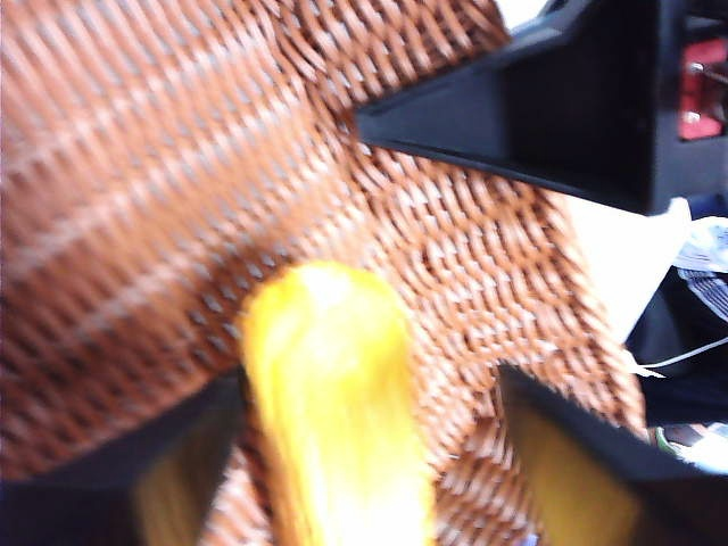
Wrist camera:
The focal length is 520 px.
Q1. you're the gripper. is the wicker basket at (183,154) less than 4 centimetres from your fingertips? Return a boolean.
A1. False

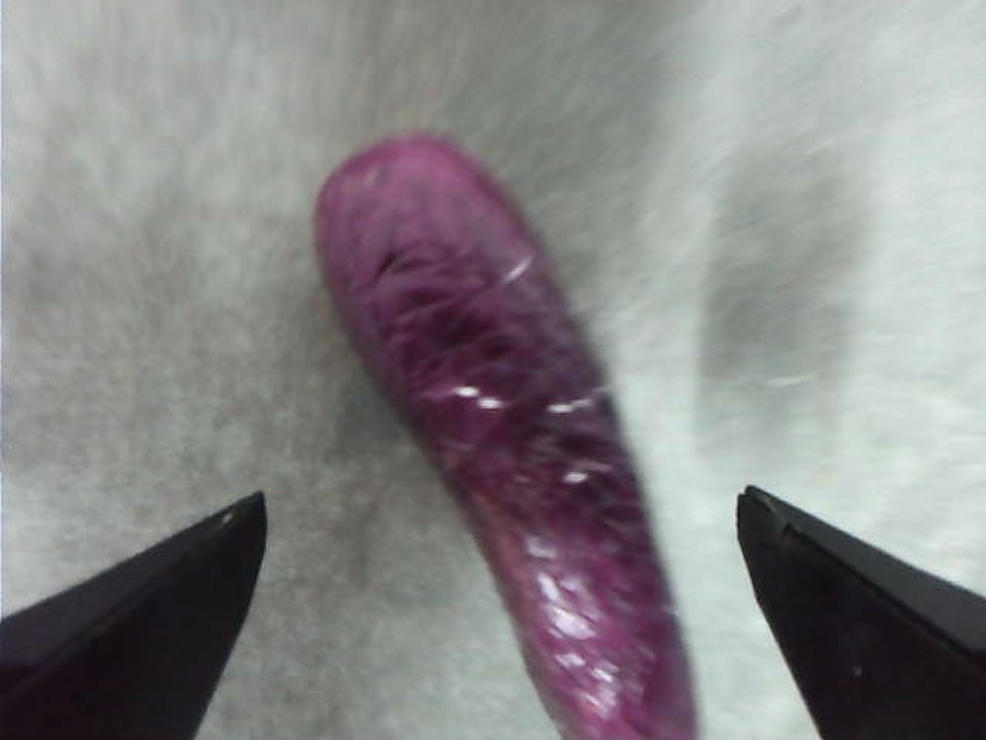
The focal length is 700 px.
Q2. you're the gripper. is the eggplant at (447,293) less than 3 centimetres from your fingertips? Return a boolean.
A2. False

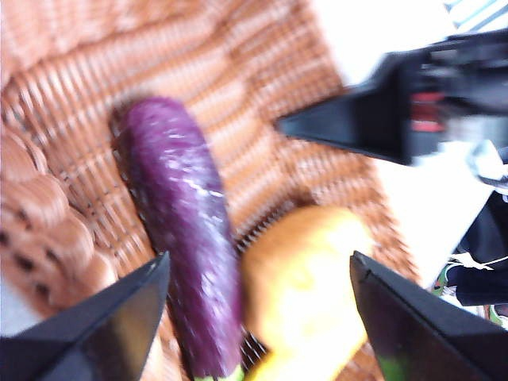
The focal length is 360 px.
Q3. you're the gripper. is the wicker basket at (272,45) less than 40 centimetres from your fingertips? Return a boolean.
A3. True

